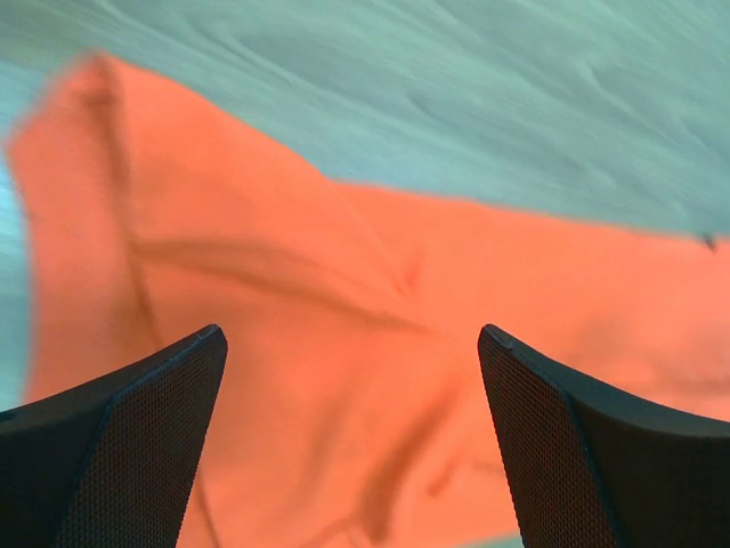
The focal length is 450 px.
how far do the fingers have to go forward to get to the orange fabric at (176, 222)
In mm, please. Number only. 67
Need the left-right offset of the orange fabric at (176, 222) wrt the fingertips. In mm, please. left: 80
